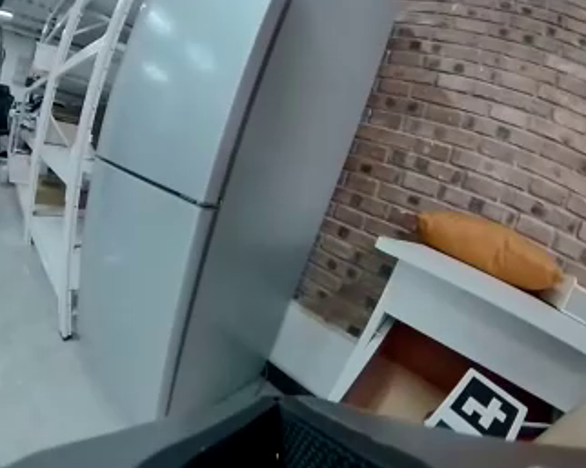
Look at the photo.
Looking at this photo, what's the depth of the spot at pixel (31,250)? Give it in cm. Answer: 125.7 cm from the camera.
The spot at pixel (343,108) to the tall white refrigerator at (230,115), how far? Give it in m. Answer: approx 0.429 m
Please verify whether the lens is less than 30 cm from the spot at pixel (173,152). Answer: no
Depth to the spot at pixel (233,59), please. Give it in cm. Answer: It's 41.8 cm away.
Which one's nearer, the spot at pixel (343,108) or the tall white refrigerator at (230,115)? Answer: Pretty sure it's the tall white refrigerator at (230,115).
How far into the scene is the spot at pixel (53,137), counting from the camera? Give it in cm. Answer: Around 132.8 cm.
